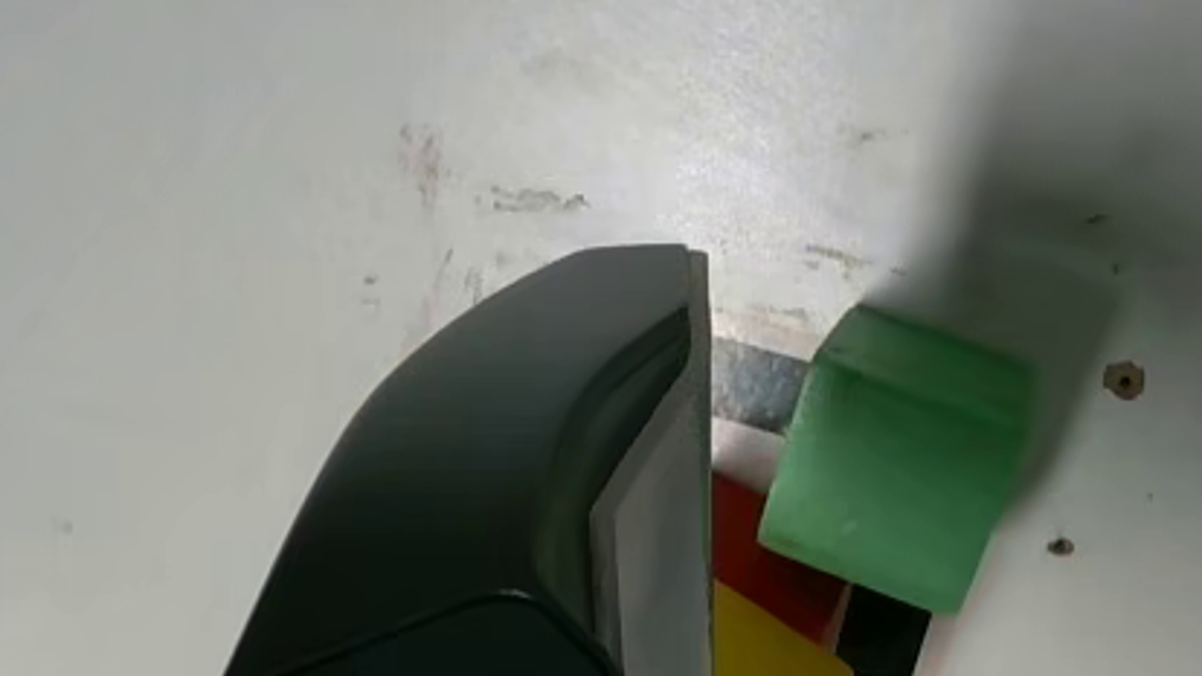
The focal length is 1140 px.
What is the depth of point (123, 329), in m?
0.299
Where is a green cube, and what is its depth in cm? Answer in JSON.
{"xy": [913, 422], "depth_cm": 19.7}
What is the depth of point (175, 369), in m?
0.298
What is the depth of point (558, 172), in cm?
24.4
